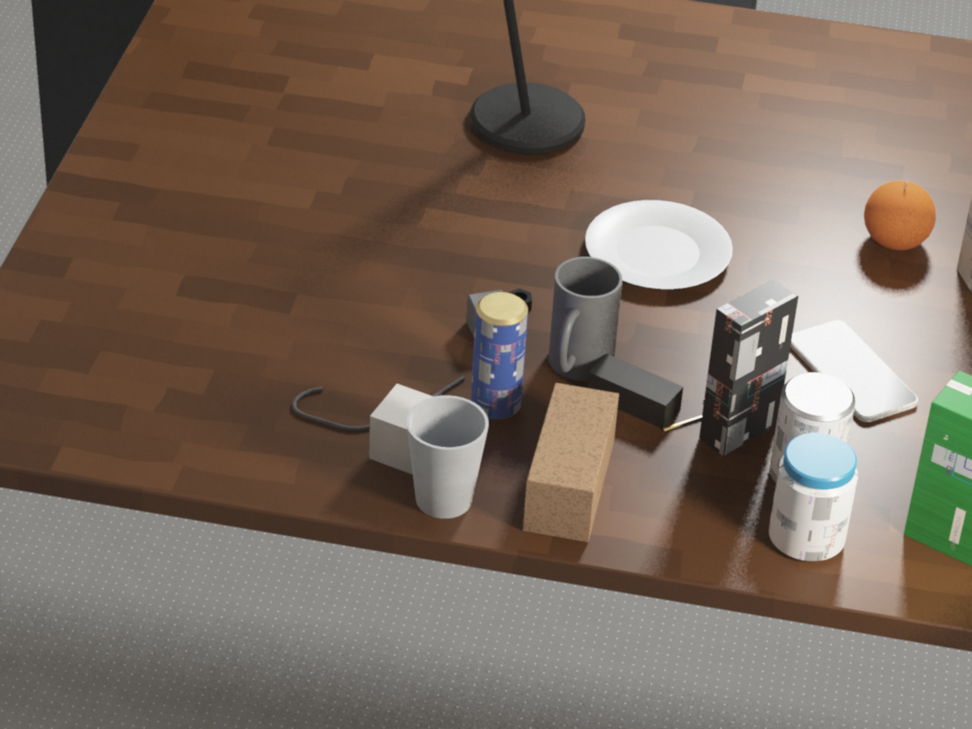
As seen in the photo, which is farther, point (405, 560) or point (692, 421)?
point (405, 560)

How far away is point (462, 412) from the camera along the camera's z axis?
8.016 feet

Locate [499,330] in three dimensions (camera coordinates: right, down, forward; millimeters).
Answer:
(14, -35, 2490)

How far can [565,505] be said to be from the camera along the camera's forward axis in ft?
7.910

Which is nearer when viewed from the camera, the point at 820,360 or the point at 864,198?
the point at 820,360

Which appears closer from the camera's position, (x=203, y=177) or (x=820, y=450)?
(x=820, y=450)

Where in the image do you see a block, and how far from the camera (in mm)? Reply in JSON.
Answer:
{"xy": [637, 390], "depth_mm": 2569}

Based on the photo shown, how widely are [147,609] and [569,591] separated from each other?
2.039 feet

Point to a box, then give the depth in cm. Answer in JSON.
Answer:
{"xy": [570, 462], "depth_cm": 242.3}

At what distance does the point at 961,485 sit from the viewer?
238.6 centimetres

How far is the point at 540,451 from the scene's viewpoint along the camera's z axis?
7.984 feet

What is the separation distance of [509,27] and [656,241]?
1.014 ft

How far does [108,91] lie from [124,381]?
0.553 m

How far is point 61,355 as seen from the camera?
2.620 meters

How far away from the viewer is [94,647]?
139.01 inches

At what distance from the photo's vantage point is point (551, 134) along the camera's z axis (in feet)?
9.681

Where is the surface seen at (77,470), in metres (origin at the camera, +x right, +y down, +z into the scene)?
(-0.412, 0.107, 2.483)

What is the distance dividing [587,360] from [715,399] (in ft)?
0.537

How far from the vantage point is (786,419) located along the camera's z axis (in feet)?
8.055
